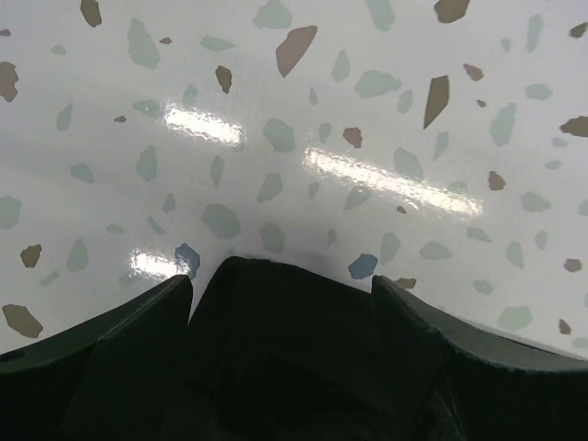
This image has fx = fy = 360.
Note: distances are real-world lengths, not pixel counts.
The distance from the spot at pixel (503, 17) to the spot at pixel (293, 254) is 6 inches.
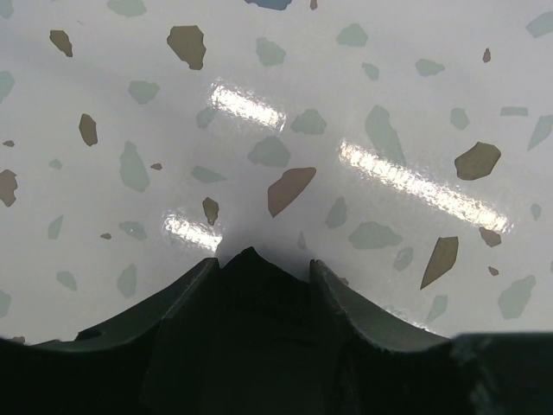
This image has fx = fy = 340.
The distance from the spot at pixel (87, 341) to the spot at pixel (340, 362) is 2 inches.
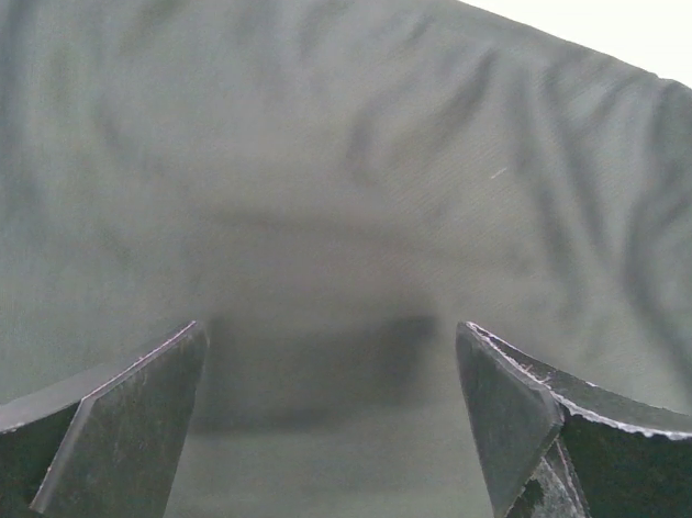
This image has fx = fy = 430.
The distance from the spot at pixel (366, 190) to the spot at pixel (517, 408) is 4 inches.
